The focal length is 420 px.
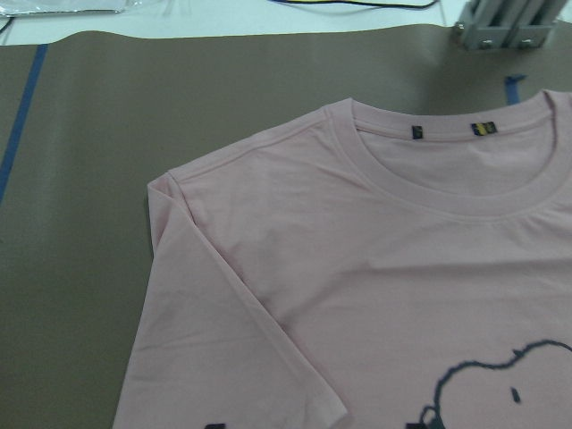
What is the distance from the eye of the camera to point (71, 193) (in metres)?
0.31

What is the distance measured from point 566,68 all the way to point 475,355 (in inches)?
9.98

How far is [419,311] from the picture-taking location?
0.27 metres

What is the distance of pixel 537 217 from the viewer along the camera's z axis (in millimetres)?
292

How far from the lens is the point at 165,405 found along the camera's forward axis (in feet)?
0.82

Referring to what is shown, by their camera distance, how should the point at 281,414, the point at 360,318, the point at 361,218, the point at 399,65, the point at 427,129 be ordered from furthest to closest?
the point at 399,65
the point at 427,129
the point at 361,218
the point at 360,318
the point at 281,414

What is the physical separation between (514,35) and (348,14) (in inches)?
9.61

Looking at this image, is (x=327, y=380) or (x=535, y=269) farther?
(x=535, y=269)

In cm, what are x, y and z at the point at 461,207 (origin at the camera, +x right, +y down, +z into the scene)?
(12.5, -0.7, 29.6)

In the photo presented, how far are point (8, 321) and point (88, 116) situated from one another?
166 mm

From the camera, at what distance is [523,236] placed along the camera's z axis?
28.7 centimetres

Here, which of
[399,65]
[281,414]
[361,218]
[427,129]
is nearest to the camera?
[281,414]

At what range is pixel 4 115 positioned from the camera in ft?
1.12

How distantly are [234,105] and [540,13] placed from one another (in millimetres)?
247

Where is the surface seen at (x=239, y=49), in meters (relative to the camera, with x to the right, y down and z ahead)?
(-0.041, -0.146, 0.362)

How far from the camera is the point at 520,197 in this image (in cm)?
29.8

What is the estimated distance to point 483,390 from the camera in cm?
24.9

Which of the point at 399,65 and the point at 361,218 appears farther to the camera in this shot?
the point at 399,65

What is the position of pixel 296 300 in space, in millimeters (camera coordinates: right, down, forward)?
(6, 55, 273)

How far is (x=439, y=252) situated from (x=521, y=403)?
0.331ft

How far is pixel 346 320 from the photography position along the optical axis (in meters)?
0.27

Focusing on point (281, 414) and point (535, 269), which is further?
point (535, 269)

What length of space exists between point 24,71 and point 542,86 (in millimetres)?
438
